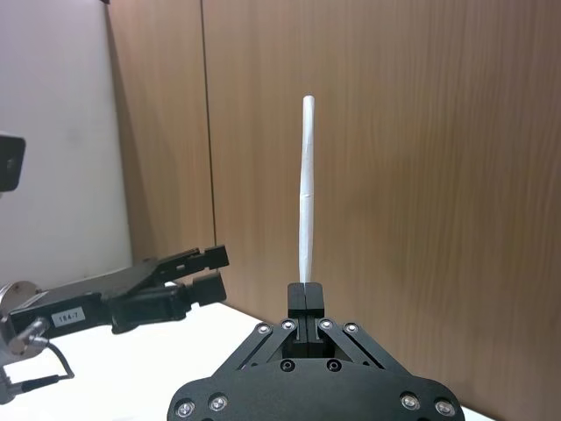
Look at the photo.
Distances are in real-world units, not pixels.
Judging from the image, how far is the spot at x=304, y=87 from the spot at x=64, y=300?
40.4 cm
What's the straight distance from the spot at x=387, y=174 over to the spot at x=188, y=32?
46.4 cm
From this vantage point, how far off is the spot at x=486, y=236?
38.5 cm
